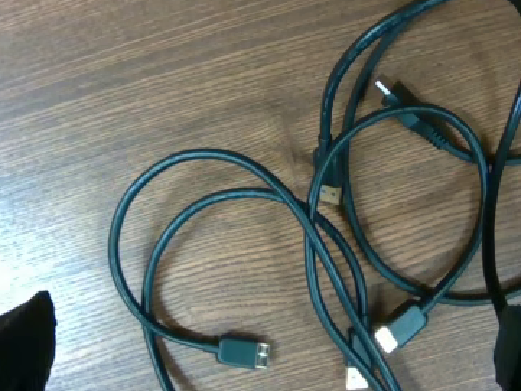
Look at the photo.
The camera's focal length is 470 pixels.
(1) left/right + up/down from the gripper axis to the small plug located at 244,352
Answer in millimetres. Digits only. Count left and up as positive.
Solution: [20, -122]
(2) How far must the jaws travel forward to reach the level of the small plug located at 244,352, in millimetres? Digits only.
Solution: 106
